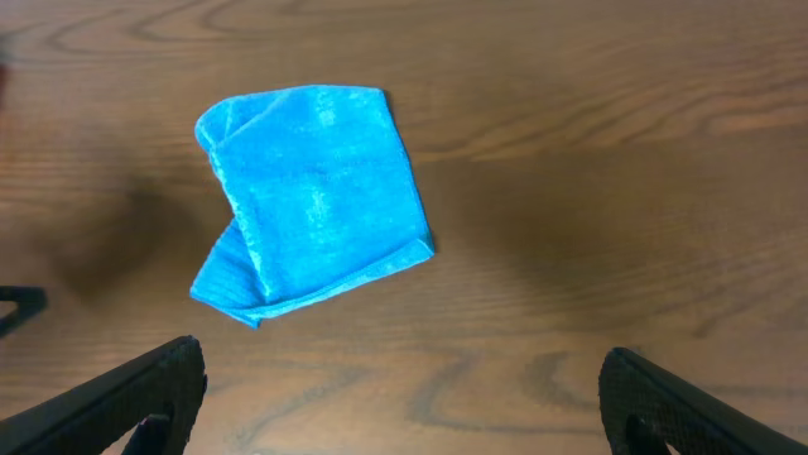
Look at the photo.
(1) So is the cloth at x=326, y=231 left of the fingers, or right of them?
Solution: Left
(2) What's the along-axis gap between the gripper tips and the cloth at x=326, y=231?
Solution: Roughly 25.6 centimetres
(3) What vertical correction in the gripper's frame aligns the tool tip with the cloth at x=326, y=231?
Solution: Down 8.5 centimetres
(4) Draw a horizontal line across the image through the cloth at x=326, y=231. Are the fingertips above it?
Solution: No
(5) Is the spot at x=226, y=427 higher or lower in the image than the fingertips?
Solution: Lower
